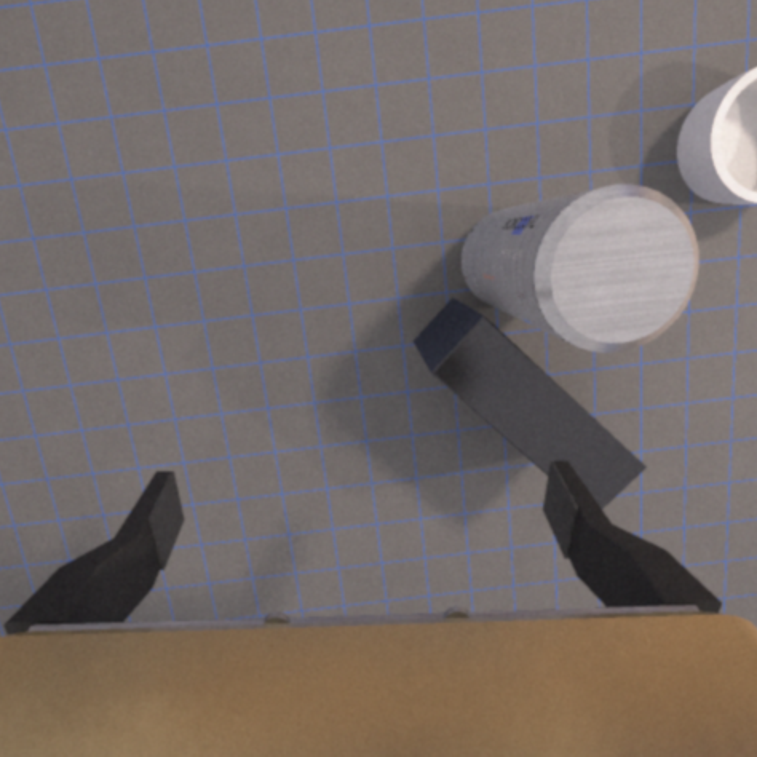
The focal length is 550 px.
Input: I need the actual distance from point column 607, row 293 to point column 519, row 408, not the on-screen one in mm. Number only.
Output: 78
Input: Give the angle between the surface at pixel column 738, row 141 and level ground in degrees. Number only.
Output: 0
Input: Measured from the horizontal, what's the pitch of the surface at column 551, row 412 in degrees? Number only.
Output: 0
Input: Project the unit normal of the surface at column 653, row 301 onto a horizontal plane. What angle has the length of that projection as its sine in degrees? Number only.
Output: 0
